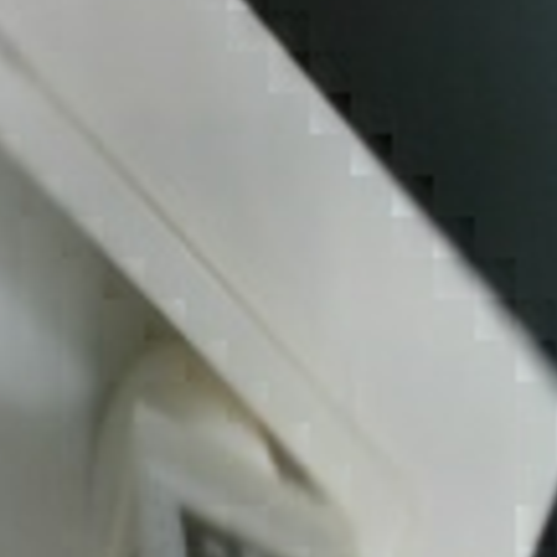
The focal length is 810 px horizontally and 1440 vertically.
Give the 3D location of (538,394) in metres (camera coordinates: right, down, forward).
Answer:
(0.041, 0.011, 0.134)

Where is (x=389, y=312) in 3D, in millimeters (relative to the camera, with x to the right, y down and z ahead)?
(17, 3, 126)

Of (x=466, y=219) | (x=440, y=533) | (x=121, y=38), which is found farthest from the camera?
(x=466, y=219)

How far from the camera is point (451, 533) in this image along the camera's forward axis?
0.134m

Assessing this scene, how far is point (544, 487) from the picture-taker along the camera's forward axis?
137mm

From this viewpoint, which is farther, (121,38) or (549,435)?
(549,435)

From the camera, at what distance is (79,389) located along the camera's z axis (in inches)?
5.67

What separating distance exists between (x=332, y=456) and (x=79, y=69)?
0.051 meters

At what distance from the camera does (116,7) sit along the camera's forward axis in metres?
0.110

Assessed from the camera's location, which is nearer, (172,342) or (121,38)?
(121,38)

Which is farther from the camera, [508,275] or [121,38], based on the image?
[508,275]

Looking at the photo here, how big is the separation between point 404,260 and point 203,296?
0.031 meters

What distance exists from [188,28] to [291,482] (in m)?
0.044

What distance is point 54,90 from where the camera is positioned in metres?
0.110

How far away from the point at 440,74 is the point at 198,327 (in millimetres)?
59

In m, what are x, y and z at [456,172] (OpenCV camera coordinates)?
(0.033, -0.011, 0.157)

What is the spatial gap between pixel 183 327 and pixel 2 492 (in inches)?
1.84

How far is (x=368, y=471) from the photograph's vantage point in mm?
129

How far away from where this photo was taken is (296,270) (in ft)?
0.399

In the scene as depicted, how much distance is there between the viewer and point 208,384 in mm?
134

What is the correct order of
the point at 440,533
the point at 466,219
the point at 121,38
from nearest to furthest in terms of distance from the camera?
the point at 121,38, the point at 440,533, the point at 466,219

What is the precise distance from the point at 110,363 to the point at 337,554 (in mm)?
51

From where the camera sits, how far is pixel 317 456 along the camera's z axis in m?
0.127
